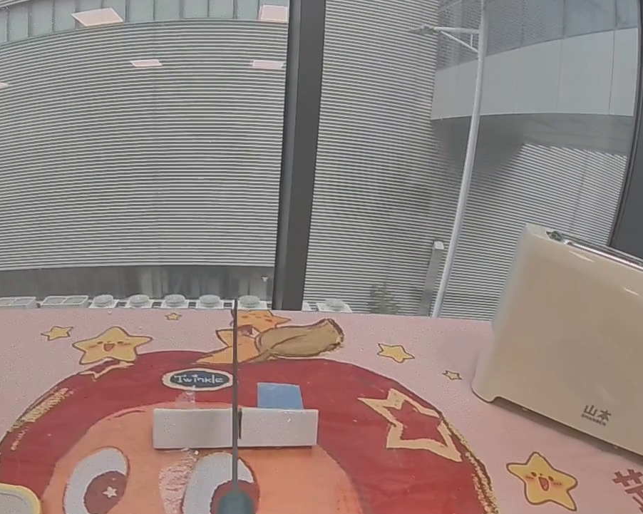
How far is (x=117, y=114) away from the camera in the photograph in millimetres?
1016

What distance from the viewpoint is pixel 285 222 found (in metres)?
1.107

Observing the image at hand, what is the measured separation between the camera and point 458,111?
118.0 cm

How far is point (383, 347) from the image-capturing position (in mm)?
410

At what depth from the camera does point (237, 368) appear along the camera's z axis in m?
0.326

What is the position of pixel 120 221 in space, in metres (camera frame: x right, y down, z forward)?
(-0.628, -0.140, 1.097)

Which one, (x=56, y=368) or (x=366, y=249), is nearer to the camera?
(x=56, y=368)

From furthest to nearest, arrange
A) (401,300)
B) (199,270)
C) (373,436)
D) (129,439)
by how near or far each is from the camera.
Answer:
(401,300)
(199,270)
(373,436)
(129,439)

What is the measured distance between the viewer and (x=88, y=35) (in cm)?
93.0

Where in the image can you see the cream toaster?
(607, 340)

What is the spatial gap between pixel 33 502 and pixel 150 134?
1106 millimetres

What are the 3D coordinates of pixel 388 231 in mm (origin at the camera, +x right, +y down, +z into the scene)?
(215, -84, 1231)

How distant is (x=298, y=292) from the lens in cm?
112.0

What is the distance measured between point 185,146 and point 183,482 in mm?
1070

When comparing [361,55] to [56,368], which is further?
[361,55]

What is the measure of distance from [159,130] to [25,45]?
522mm

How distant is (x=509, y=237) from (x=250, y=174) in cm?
92.0

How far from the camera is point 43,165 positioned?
3.248ft
